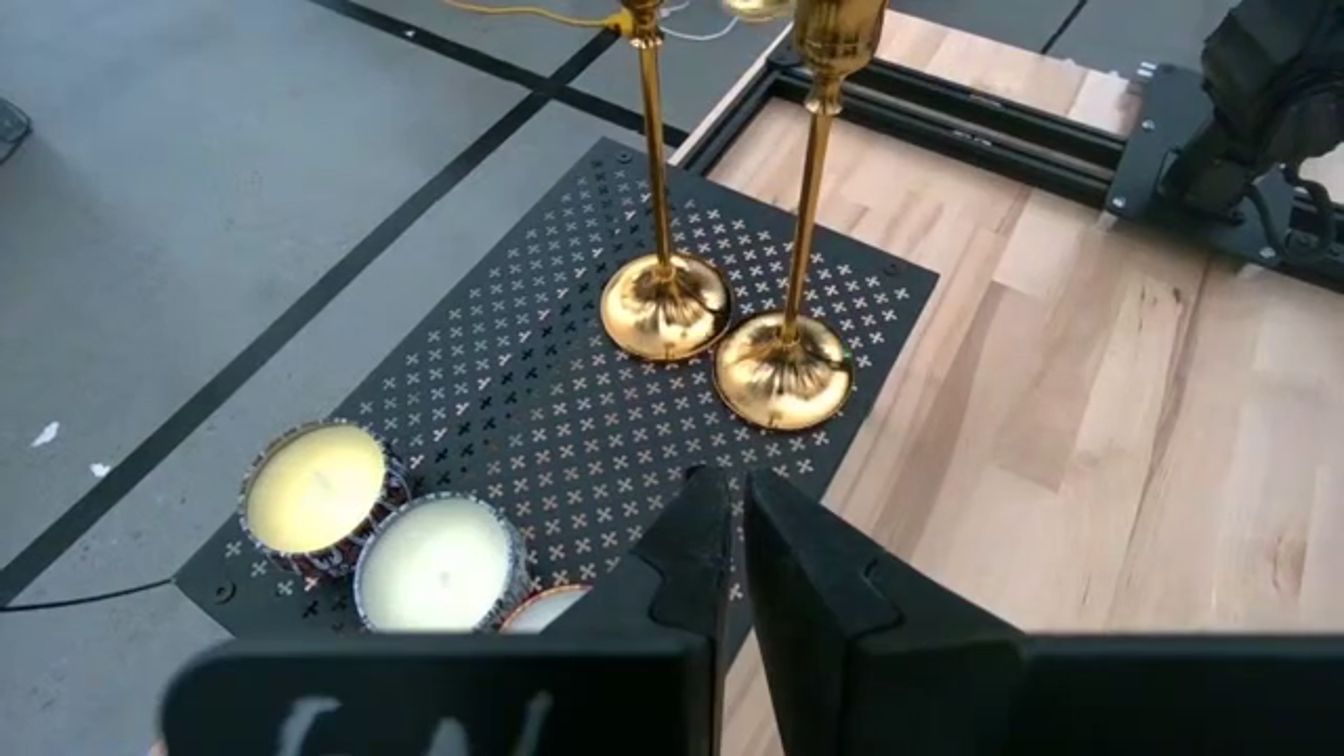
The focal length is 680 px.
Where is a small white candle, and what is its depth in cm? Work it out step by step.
Position in the image: (442, 568)
Opposite edges: (360, 564), (519, 564)
Apparent size = 519 - 360 = 159 px
Real size ≈ 6.1 cm
Depth = focal length · real size / apparent size = 680 · 6.1 / 159 = 26.1 cm
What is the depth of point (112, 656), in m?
1.190
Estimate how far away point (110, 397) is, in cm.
146.9
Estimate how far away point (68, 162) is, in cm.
186.2
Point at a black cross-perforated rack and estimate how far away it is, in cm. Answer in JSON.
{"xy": [553, 427], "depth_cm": 31.8}
